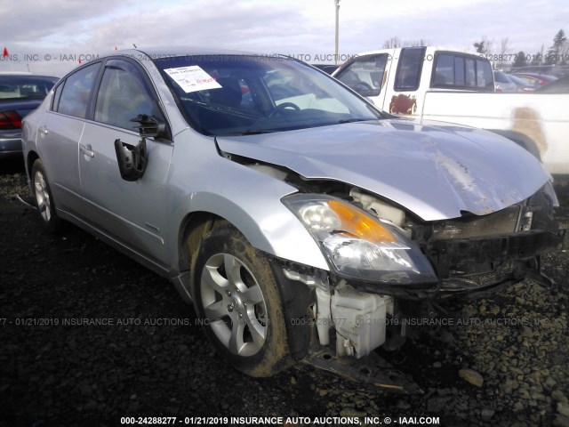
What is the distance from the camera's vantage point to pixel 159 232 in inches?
103

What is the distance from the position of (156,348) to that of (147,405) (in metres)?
0.47

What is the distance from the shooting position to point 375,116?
3.27 metres

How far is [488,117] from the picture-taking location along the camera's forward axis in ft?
17.0

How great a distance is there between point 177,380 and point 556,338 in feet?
6.69

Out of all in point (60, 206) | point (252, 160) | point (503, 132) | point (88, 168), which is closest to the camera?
point (252, 160)

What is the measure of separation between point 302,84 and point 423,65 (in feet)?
10.3

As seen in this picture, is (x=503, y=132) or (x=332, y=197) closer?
(x=332, y=197)

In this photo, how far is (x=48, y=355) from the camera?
2480 mm

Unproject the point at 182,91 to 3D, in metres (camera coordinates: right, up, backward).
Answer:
(-0.60, 0.72, -2.72)

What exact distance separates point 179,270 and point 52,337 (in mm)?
836

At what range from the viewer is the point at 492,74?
6.96m

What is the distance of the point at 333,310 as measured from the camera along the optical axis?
194 cm

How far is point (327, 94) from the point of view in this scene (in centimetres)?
334

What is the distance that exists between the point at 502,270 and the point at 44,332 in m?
2.51

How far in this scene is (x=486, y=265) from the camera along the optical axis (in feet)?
6.69

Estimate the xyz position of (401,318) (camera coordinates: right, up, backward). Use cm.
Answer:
(50, -45, -197)

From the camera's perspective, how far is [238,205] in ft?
6.63

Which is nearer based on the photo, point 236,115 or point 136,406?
point 136,406

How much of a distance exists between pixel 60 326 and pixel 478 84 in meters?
6.20

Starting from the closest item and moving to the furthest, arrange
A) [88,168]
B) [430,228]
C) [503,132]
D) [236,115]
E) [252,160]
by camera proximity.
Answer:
[430,228] → [252,160] → [236,115] → [88,168] → [503,132]

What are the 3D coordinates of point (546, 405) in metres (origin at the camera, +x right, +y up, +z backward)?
(1.15, -0.84, -2.04)

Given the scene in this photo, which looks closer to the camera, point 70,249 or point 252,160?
point 252,160
